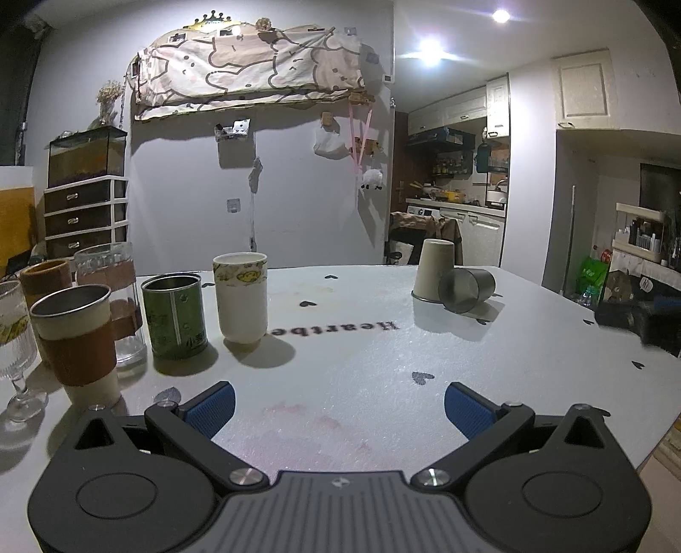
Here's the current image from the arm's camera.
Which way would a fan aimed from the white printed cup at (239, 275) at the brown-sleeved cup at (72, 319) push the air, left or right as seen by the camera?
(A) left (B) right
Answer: A
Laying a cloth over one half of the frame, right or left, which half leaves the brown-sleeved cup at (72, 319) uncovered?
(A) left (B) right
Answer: B
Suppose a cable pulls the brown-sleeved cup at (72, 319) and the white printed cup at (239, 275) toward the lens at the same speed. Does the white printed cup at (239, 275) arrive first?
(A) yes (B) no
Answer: B
